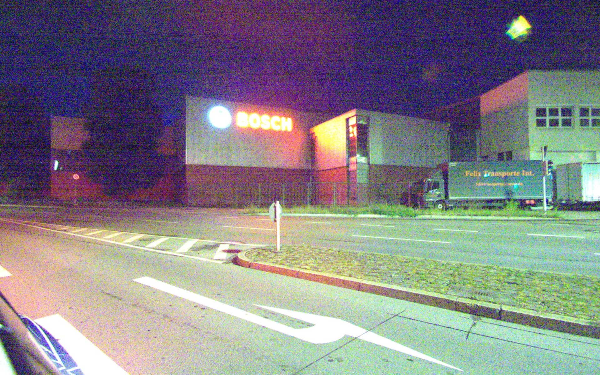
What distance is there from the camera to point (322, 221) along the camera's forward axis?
51.6ft

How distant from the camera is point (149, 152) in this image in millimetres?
41056

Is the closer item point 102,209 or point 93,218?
point 93,218

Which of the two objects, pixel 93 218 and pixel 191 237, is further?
pixel 93 218

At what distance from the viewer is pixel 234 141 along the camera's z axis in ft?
117

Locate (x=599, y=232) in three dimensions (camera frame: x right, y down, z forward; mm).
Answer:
(10712, 1565, 10981)

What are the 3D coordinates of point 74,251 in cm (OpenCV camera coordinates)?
(-567, 163, 799)

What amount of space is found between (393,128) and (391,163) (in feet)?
11.9

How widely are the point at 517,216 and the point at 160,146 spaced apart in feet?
147

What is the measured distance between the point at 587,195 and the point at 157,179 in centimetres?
4851

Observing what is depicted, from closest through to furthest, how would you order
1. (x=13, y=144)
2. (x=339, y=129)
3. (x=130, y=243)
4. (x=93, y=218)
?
(x=130, y=243), (x=93, y=218), (x=339, y=129), (x=13, y=144)

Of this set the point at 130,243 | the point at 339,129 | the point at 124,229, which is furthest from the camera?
the point at 339,129

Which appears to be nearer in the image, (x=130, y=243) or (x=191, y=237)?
(x=130, y=243)

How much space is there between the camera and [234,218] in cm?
1765

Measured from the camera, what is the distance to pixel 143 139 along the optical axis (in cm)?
3788

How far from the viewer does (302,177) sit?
39.5 metres

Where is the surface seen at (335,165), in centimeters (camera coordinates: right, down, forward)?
(438, -221, 3426)

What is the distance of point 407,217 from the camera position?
18.3 meters

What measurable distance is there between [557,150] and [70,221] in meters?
35.9

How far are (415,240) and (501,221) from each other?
33.7 feet

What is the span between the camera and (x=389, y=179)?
32.8 m

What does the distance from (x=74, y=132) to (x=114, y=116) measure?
11.1 m

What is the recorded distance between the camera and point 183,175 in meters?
35.4
